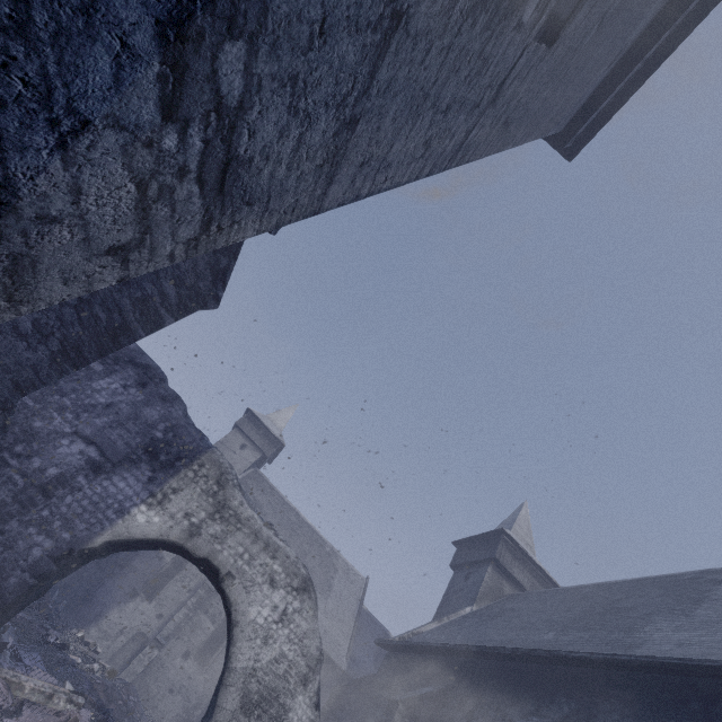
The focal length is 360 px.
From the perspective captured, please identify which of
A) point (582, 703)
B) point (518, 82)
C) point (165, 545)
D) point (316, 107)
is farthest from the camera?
point (582, 703)

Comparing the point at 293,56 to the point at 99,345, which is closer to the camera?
the point at 293,56

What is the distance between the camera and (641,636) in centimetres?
851

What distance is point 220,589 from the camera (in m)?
5.63

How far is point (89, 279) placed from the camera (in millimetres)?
1578

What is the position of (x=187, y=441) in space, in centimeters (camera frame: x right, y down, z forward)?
(-317, 148, 661)

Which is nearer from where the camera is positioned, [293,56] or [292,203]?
[293,56]

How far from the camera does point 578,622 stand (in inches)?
431

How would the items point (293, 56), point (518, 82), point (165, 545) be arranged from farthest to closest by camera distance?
point (165, 545) > point (518, 82) > point (293, 56)

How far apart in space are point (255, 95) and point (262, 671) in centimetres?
655

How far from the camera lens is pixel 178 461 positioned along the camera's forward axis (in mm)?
6336

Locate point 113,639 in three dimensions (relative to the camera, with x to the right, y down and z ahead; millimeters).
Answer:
(-12057, 13541, 17578)

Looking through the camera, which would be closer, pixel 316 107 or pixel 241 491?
pixel 316 107

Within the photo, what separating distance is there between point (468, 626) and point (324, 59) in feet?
59.3

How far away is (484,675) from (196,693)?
15.6 meters

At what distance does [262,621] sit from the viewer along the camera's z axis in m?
5.39

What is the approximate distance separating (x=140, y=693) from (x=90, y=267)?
949 inches

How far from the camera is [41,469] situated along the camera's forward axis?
553 centimetres

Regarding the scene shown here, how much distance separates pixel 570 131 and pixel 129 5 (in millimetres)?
11054

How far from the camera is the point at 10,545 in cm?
490

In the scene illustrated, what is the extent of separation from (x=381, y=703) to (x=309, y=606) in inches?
442

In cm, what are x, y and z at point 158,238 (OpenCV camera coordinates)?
(-96, -58, 171)

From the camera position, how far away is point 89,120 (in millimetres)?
1140
